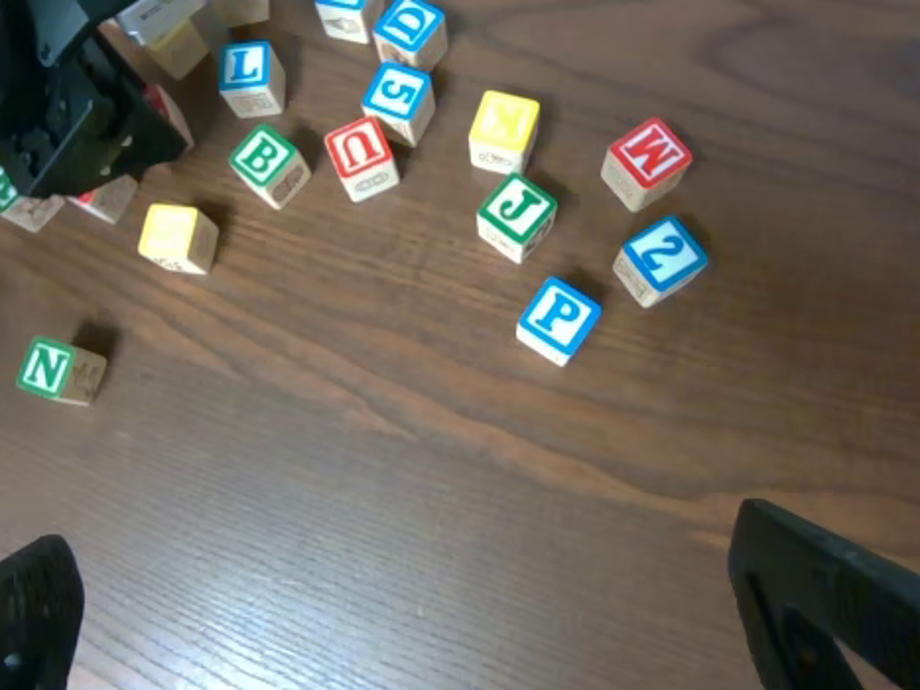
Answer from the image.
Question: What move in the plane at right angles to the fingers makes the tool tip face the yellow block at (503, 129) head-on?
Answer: 6.0 centimetres to the right, 3.3 centimetres up

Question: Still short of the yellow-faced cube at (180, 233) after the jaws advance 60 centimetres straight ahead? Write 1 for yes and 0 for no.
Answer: 0

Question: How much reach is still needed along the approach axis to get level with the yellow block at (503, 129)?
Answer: approx. 27.8 centimetres

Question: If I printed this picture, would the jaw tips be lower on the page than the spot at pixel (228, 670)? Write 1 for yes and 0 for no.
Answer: 0

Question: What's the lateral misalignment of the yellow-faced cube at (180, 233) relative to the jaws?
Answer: 11.5 centimetres to the left

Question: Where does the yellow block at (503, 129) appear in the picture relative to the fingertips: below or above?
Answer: above

